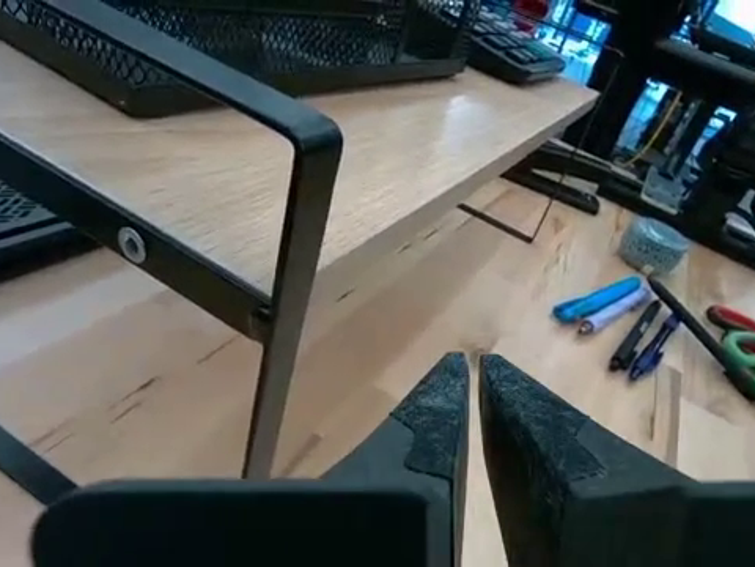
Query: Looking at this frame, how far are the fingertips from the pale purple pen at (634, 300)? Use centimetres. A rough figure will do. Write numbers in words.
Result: thirty-eight centimetres
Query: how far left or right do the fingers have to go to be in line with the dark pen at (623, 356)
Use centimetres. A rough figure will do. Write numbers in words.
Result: right by thirteen centimetres
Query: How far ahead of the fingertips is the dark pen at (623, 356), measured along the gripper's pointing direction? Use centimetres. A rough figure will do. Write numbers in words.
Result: twenty-four centimetres
